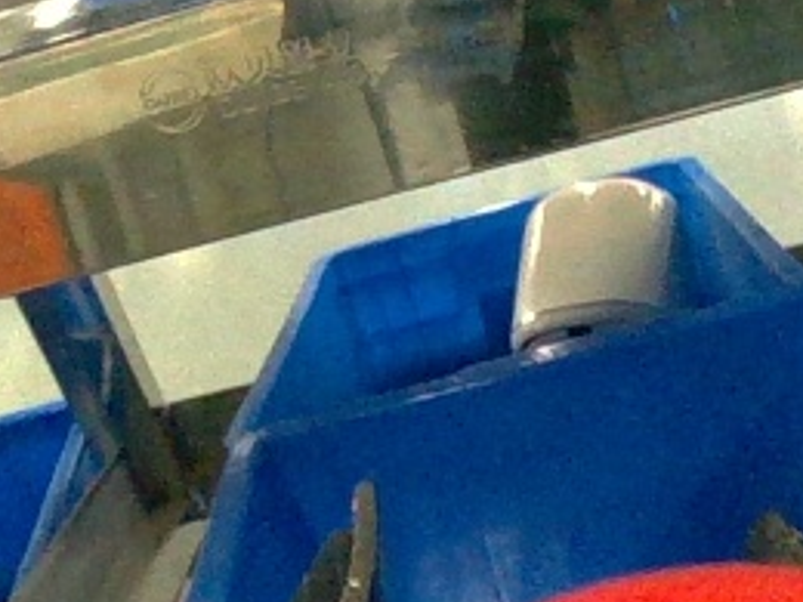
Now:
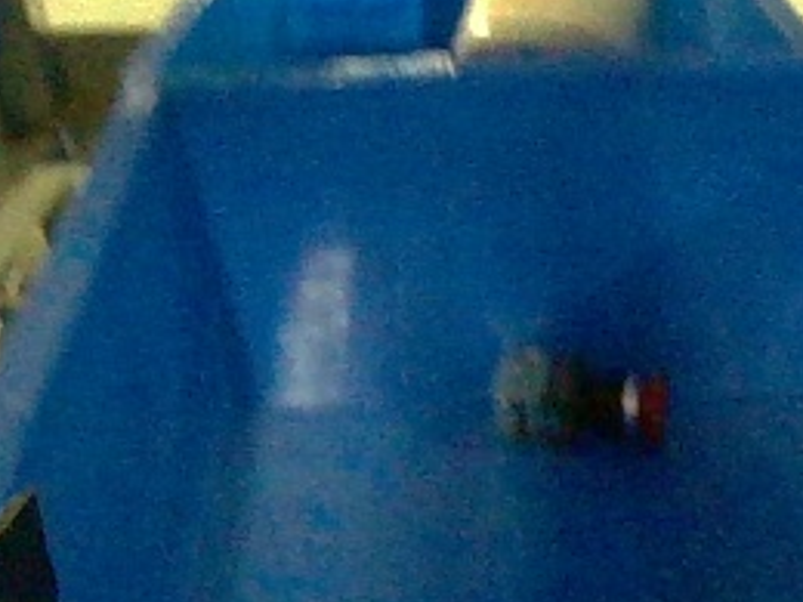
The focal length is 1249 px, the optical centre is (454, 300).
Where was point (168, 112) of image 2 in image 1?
[268, 462]
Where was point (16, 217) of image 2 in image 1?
[167, 577]
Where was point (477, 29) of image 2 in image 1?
[526, 320]
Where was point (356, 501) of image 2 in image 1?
out of view
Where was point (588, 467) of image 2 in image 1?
out of view
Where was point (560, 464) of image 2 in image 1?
out of view
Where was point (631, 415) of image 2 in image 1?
out of view
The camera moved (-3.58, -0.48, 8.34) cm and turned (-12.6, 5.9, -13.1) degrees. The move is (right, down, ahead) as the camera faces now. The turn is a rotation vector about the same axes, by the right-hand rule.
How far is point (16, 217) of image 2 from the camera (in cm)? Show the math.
Same point in image 1: (167, 577)
Lens distortion: small
With the camera's turn undone = (167, 577) rotated by (12.6, -5.9, 13.1) degrees = (10, 217)
Disparity in x = 10 - 16 = -6 px, too small to triangulate
Estimated depth ≈ 91.3 cm
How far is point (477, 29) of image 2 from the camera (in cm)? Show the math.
Same point in image 1: (526, 320)
Lens distortion: small
With the camera's turn undone = (526, 320) rotated by (12.6, -5.9, 13.1) degrees = (423, 45)
Disparity in x = 423 - 477 = -54 px
Pixels from centre = 423 - 454 = -31 px
Depth = (focal length · move right - pixels from centre · move ahead) / disparity = (1249 · (-3.58) - (-31) · 8.34) / (-54) = (-4471.42 - (-258.54)) / (-54) = -4212.88 / (-54) = 78.0 cm
